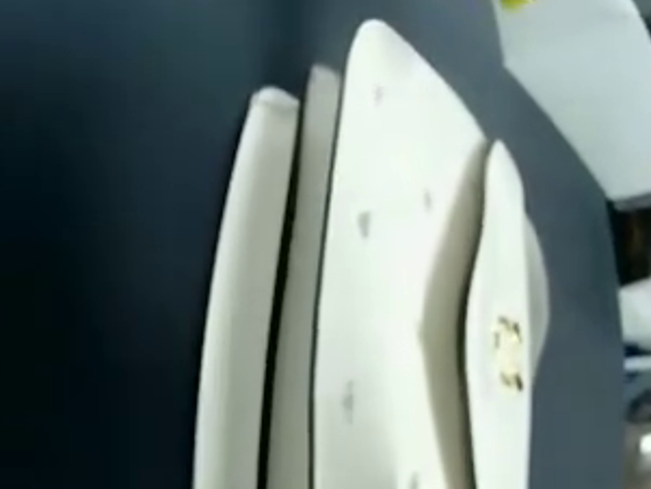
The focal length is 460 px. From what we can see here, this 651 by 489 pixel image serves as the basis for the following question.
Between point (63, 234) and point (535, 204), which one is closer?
point (63, 234)

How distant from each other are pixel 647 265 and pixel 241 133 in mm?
2794

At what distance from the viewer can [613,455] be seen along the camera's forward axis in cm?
41.3

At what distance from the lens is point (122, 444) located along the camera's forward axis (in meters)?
0.12

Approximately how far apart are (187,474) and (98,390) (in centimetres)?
3.9

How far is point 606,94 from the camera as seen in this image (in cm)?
39.7

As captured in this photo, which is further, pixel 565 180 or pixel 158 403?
pixel 565 180

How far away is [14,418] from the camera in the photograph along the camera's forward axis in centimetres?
10.0

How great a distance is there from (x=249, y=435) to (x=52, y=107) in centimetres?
13.0

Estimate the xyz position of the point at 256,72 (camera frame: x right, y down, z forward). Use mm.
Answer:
(-31, -77, 192)

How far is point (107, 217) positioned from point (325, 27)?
0.16m

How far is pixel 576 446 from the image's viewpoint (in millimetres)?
336

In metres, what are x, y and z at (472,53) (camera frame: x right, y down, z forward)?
(0.118, -0.168, 0.355)

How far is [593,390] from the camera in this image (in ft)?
1.27

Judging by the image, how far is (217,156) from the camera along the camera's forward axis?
6.66 inches

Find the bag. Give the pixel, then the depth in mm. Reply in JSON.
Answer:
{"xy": [390, 332], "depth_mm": 125}

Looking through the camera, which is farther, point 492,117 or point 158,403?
point 492,117

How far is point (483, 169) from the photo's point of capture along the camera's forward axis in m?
0.19
